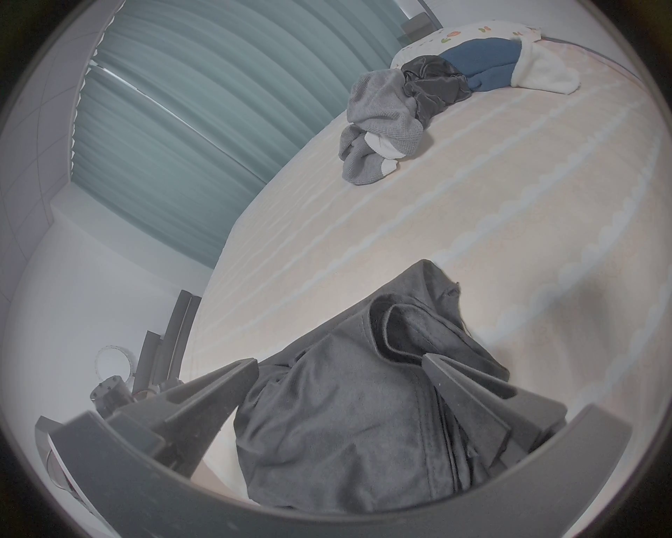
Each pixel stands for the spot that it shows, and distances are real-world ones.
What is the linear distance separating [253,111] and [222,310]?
4.488 feet

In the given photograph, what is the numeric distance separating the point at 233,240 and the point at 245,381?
1.062 metres

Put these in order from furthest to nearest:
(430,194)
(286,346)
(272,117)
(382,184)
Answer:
(272,117) → (382,184) → (286,346) → (430,194)

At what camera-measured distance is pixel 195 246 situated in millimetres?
1971

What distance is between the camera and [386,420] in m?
0.100

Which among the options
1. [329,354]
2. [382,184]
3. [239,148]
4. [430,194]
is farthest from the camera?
[239,148]

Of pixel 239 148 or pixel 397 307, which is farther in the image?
pixel 239 148

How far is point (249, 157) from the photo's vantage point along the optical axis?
1.256 metres

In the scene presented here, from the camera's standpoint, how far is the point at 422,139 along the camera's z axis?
0.240 metres

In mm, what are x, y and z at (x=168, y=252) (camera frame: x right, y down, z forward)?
(-2242, -231, 1889)

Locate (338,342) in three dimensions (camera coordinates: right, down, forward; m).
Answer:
(0.003, 0.065, 0.158)

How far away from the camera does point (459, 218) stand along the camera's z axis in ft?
0.492

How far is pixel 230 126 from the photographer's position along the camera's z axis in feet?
3.389

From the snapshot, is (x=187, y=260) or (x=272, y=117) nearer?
(x=272, y=117)

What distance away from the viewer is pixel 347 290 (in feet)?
0.677

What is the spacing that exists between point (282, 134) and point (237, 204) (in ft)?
2.665

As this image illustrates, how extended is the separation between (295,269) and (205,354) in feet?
1.511

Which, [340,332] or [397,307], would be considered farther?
[340,332]

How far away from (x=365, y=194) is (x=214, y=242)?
90.46 inches

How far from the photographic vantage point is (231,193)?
4.920ft

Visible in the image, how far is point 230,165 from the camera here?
4.215 feet

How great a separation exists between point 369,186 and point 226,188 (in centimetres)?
170.9

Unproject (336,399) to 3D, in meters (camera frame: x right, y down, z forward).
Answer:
(0.001, 0.108, 0.132)
